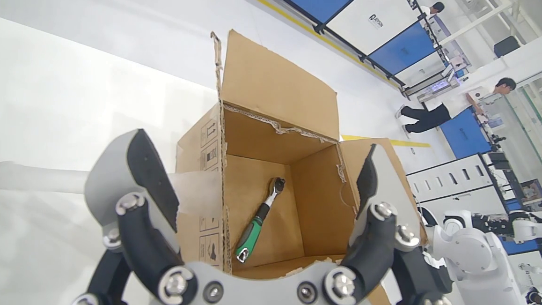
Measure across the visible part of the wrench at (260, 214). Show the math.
Real size ~ 19.8 cm
Endpoints: (238, 261), (279, 177)
Size in the image = sqrt((279 - 238)**2 + (261 - 177)**2) = 93 px
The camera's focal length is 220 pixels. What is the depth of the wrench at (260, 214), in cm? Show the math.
Distance = focal length * real size / size in the image = 220 * 19.8 / 93 = 46.8 cm
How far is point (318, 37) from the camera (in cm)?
300.6
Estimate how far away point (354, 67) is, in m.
3.505
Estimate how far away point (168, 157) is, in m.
0.400
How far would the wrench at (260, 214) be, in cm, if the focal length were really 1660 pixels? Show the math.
Distance = focal length * real size / size in the image = 1660 * 19.8 / 93 = 353.4 cm
